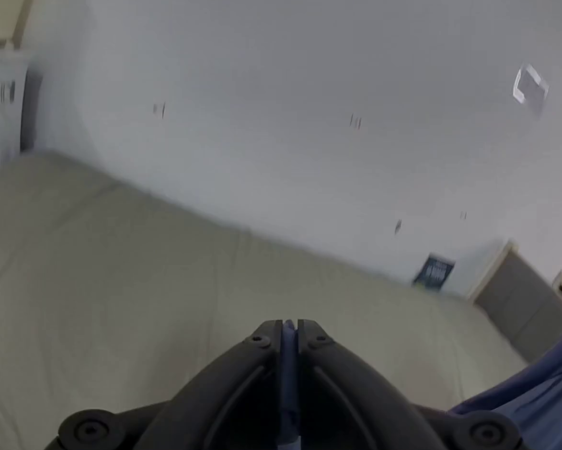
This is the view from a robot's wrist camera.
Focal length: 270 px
Query: Which one is deeper in the image, the surface at [181, 152] or the surface at [124, 274]?
Result: the surface at [181, 152]
Query: Estimate depth: the surface at [340, 0]. In inches, please.
Result: about 25.7 in
Query: Measure the surface at [452, 21] to the surface at [340, 0], straight line. In inches, please.
Result: about 16.3 in
Query: Give me the direct distance from the surface at [489, 34] to the surface at [181, 152]. In inches, please.
Result: about 48.7 in
Query: Depth estimate for the surface at [452, 21], please. In inches, please.
Result: about 25.3 in
Query: I need to know if the surface at [72, 129] is closer than 60 in to the camera. True or false?
Result: true
Query: Would you say the surface at [159, 365] lies more than 28 in from where the camera is? True or false?
Result: false
